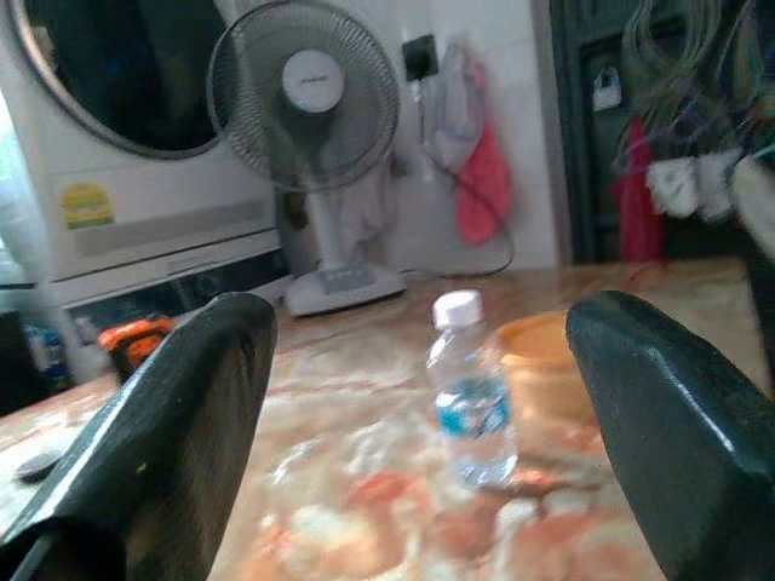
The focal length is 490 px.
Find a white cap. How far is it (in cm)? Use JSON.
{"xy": [455, 309], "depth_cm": 32.4}
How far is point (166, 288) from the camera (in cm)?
104.8
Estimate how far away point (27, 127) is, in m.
0.851
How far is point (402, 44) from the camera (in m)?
1.080
